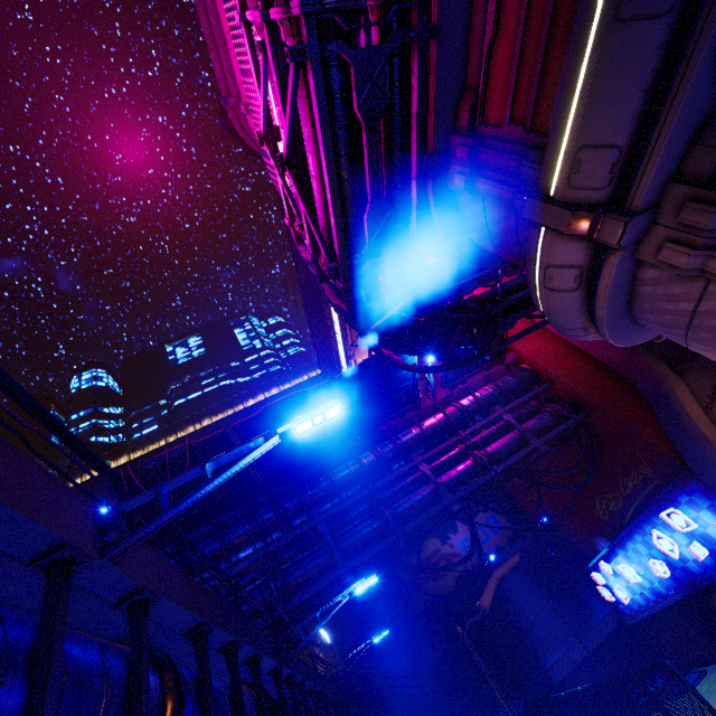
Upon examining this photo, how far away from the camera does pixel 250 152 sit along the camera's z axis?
91.0ft

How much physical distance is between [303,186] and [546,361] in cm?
1613

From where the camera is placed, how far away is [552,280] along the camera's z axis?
674 centimetres

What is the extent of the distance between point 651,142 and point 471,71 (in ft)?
14.8

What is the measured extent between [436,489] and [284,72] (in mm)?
15033

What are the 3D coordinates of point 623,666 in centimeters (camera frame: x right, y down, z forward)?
(1533, 1778, 2066)

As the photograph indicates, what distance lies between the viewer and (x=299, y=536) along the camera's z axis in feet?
50.1

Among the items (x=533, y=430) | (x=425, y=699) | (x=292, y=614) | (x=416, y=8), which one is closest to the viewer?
(x=416, y=8)

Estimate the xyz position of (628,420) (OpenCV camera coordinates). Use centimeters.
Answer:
(1224, 281, 1622)

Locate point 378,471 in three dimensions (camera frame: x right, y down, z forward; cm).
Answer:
(95, 523, 1648)

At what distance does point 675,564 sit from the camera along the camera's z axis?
15.9 m

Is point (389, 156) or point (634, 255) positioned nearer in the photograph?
point (634, 255)

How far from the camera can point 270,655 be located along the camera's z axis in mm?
8828

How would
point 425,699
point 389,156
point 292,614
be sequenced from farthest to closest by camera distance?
point 425,699
point 292,614
point 389,156

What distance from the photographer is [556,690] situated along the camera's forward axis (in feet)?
66.3

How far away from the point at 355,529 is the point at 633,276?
511 inches

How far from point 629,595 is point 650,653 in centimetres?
541

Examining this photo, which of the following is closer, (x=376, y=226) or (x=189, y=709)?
(x=189, y=709)

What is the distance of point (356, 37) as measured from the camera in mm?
6633

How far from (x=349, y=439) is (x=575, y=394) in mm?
11468

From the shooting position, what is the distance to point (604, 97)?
4727mm

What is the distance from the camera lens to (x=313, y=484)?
16.2 m

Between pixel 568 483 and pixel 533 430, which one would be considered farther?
pixel 568 483
